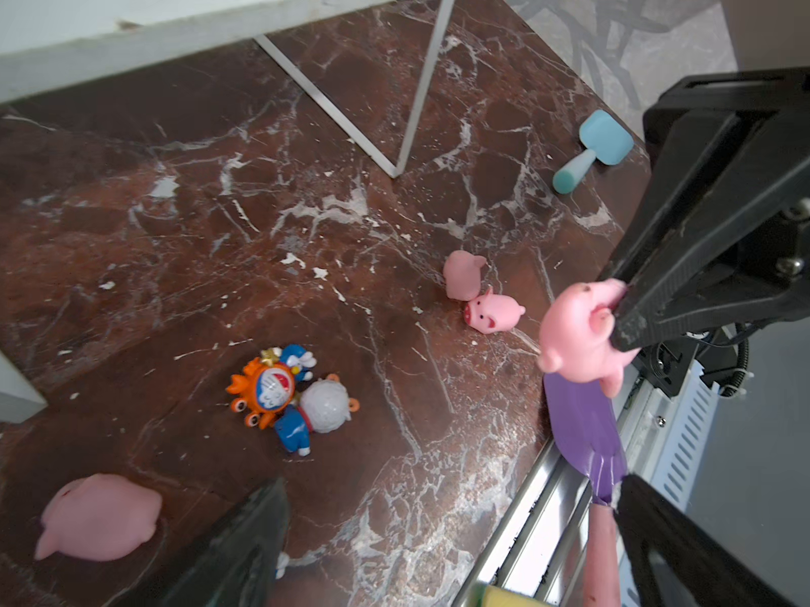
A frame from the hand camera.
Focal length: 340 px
If the purple shovel is ranked as less distant from the camera than the pink pig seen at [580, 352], is that ranking wrong or correct?

wrong

If this photo were rotated 360 degrees, which side would the purple shovel be on, right or left?

right

When painting this scene from back to front, would the purple shovel be painted before the pink pig?

yes

Within the frame, could more equal-width items be lined up side by side to the left of the pink pig than to its right?

yes

Suppose the purple shovel stays put and the gripper edges left from the camera's view. Does the gap between them shrink?

no

